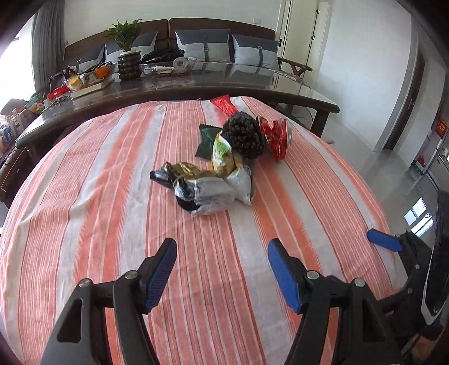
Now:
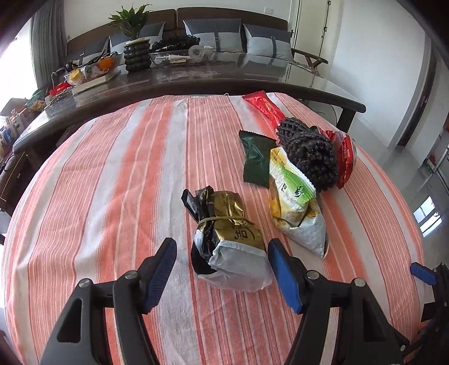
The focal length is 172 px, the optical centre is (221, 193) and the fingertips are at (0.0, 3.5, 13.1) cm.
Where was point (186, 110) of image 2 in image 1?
[164, 112]
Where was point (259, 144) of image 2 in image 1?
[212, 132]
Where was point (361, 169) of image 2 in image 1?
[308, 149]
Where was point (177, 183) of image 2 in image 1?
[149, 159]
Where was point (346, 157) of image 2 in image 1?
[280, 135]
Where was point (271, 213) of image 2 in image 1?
[211, 174]
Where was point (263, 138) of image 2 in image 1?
[217, 129]
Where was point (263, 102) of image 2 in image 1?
[224, 103]
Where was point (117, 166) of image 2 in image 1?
[108, 151]
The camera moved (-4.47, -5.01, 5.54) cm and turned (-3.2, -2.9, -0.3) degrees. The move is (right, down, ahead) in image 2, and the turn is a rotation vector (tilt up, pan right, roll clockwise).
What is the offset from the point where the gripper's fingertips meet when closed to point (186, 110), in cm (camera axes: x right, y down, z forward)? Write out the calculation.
Same point in image 1: (164, 112)
Lens distortion: too large to triangulate
Depth by eye: about 26.3 cm
Right of the camera: about -5.9 cm
Down from the camera: about -14.2 cm
From the fingertips = (right, down, depth) - fingertips = (-5.9, -14.2, 26.3) - (0.0, 3.5, 13.1) = (-5.9, -17.7, 13.2) cm
Between the fingers? no
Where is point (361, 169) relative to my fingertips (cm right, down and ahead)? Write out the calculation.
Same point in image 1: (308, 149)
Lens distortion: too large to triangulate
Depth by eye: about 19.8 cm
Right of the camera: about 21.4 cm
Down from the camera: about -3.8 cm
From the fingertips = (right, down, depth) - fingertips = (21.4, -3.8, 19.8) - (0.0, 3.5, 13.1) = (21.4, -7.3, 6.7) cm
Between the fingers? no
